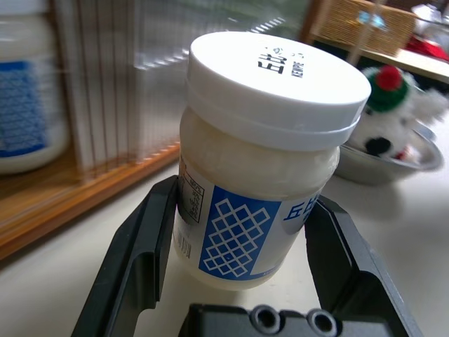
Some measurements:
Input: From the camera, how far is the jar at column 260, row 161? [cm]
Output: 7.3
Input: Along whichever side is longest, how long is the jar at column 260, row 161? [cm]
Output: 9.7
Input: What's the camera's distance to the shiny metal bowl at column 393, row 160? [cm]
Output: 22.8
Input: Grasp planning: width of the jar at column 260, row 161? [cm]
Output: 4.6
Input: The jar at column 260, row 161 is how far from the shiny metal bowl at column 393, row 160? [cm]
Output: 20.3
